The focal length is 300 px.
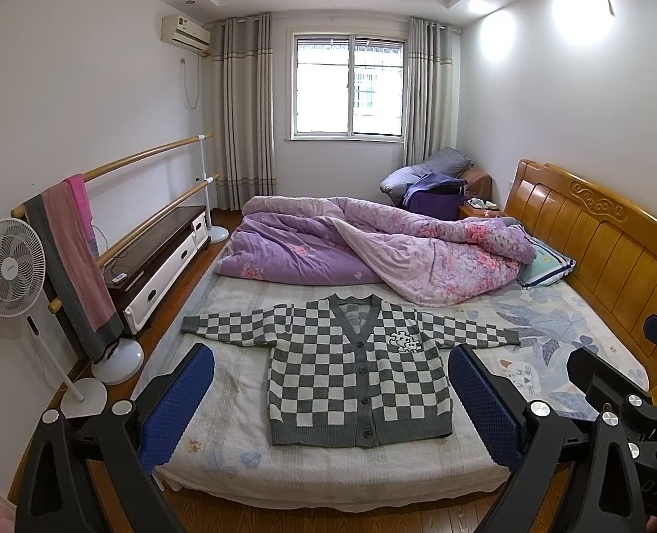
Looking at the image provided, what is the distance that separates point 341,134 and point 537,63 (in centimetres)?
247.6

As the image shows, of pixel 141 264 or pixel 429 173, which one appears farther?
pixel 429 173

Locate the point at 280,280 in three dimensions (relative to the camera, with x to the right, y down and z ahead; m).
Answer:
(-0.222, 0.066, 1.336)

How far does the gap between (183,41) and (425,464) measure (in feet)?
11.525

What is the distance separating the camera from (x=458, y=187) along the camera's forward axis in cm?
251.5

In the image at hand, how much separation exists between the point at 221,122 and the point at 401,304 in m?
3.100

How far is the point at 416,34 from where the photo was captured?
8.396 feet

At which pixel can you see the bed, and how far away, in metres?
[330,472], 0.599 metres

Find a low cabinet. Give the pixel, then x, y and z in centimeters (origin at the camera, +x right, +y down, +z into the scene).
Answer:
(163,262), at (-120.9, -3.0, 190.8)

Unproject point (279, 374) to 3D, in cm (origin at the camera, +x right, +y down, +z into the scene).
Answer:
(-15.3, 33.9, 86.9)

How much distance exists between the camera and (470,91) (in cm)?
270.5

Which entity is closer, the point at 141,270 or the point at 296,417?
the point at 296,417

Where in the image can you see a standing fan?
[10,276]

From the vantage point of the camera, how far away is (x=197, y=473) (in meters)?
0.579

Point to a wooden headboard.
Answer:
(618, 253)

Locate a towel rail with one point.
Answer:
[157,222]

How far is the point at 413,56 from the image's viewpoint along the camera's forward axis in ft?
8.892

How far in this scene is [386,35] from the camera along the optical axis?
272.3cm

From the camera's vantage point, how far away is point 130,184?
1878mm

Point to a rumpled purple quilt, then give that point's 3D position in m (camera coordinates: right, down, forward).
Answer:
[378,247], at (0.237, -0.088, 1.368)

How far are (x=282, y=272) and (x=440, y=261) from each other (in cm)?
74.3

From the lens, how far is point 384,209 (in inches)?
68.45

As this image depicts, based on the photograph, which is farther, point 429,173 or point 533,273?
point 429,173
